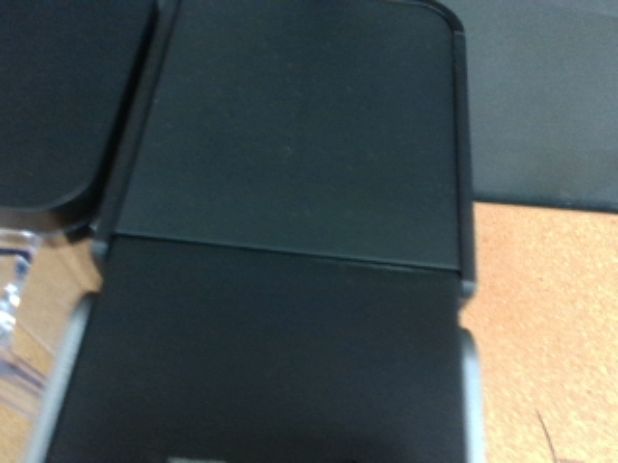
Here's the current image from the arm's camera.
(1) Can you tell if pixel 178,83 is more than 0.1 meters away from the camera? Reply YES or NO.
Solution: YES.
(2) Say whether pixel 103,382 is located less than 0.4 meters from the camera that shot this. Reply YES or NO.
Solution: YES.
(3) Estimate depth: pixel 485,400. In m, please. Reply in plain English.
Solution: 0.477 meters or so.
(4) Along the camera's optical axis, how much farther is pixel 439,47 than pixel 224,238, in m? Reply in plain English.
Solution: That's about 0.050 meters.
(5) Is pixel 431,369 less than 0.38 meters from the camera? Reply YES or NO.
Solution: YES.
